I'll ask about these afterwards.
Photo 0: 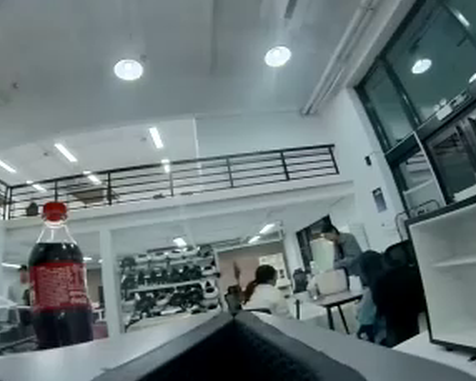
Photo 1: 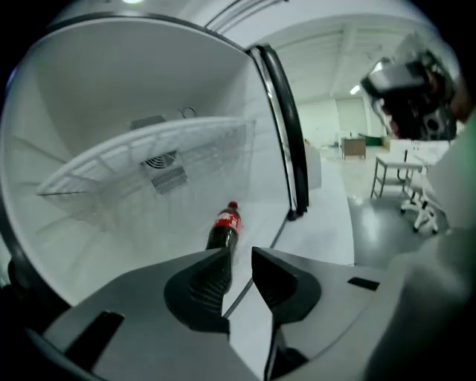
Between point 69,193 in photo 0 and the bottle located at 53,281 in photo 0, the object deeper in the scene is point 69,193 in photo 0.
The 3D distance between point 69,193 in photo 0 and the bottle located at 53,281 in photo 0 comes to 20 ft.
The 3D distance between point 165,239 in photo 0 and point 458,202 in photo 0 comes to 17 ft.
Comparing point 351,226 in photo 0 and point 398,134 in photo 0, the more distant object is point 351,226 in photo 0.
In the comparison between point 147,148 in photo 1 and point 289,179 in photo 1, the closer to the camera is point 147,148 in photo 1.
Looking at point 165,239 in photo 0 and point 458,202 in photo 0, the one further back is point 165,239 in photo 0.
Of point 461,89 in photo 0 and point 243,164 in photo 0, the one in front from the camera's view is point 461,89 in photo 0.
